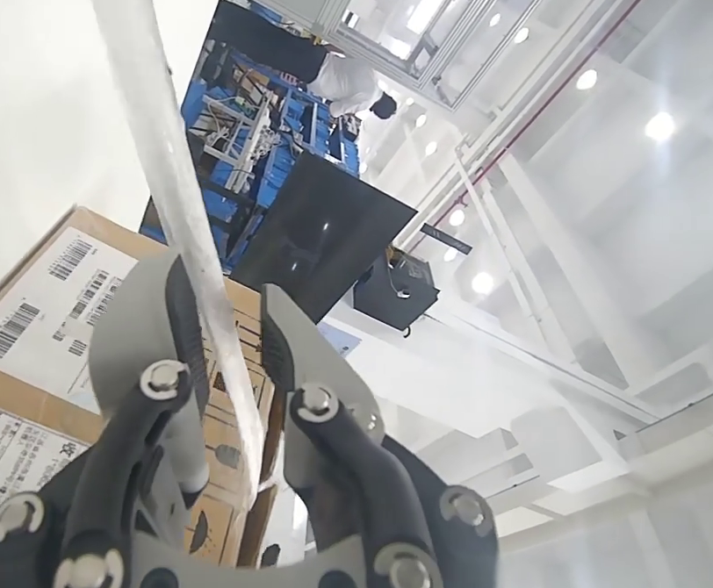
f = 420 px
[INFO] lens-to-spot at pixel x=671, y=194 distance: 573 centimetres.
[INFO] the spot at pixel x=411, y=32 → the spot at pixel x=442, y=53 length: 70 centimetres.
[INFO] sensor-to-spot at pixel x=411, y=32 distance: 388 centimetres.
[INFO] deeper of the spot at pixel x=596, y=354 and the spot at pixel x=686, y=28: The spot at pixel x=596, y=354.
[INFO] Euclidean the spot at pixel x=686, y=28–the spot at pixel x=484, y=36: 325 centimetres.
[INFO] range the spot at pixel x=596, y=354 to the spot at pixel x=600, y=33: 409 centimetres.
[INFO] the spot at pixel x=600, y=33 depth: 589 centimetres.
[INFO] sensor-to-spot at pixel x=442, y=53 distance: 340 centimetres.
